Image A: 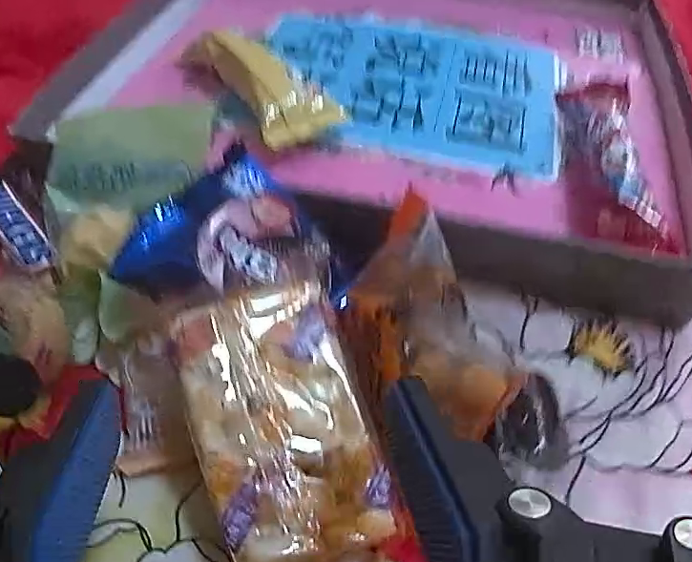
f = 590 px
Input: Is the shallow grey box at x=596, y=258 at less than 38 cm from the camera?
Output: Yes
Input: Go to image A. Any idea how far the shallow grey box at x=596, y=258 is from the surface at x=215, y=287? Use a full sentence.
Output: The shallow grey box at x=596, y=258 and the surface at x=215, y=287 sit about 12.5 cm from each other.
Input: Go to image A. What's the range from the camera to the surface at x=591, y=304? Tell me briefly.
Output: The surface at x=591, y=304 sits 20.2 cm from the camera.
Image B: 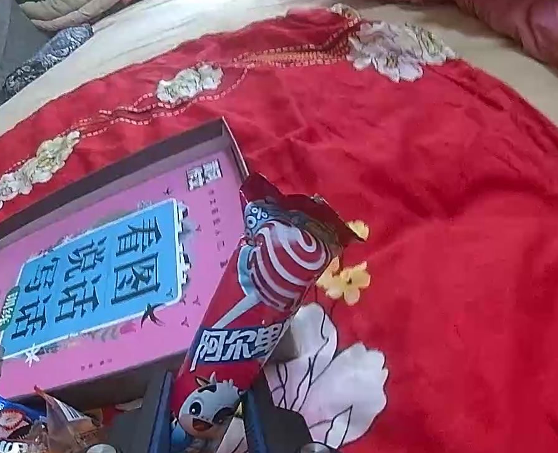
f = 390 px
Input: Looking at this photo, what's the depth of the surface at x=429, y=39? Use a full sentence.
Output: From where the picture was taken, the surface at x=429, y=39 is about 42.3 cm away.
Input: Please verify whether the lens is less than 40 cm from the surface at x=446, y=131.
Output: Yes
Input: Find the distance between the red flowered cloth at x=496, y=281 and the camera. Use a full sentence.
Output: The red flowered cloth at x=496, y=281 has a depth from the camera of 18.1 cm.
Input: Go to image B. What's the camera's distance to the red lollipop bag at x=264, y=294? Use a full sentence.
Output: The camera's distance to the red lollipop bag at x=264, y=294 comes out to 10.4 cm.
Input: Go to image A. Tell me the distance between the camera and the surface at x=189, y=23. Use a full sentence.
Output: The surface at x=189, y=23 appears at a camera distance of 33.4 cm.
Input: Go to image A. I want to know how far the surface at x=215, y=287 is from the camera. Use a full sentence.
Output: The camera sees the surface at x=215, y=287 at a depth of 17.2 cm.
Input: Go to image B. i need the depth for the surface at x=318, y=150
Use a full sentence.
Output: The surface at x=318, y=150 lies at roughly 29.2 cm from the camera.
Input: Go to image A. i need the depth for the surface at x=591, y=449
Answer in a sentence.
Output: The camera's distance to the surface at x=591, y=449 comes out to 17.4 cm.
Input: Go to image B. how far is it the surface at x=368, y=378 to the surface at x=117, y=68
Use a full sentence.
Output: A string stretched from the surface at x=368, y=378 to the surface at x=117, y=68 would measure 75.7 cm.
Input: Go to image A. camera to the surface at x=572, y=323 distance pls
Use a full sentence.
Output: Looking through the camera, the surface at x=572, y=323 is about 20.1 cm away.
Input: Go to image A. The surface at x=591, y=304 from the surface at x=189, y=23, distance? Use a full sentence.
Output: The distance of the surface at x=591, y=304 from the surface at x=189, y=23 is about 28.6 cm.
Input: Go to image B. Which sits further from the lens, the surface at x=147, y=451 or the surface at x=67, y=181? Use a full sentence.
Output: When the surface at x=67, y=181 and the surface at x=147, y=451 are compared by camera distance, the farther is the surface at x=67, y=181.
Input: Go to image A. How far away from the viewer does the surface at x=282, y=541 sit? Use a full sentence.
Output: From where the picture was taken, the surface at x=282, y=541 is about 13.8 cm away.
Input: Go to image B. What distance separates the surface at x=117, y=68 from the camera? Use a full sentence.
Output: The distance from the camera to the surface at x=117, y=68 is 69.6 cm.
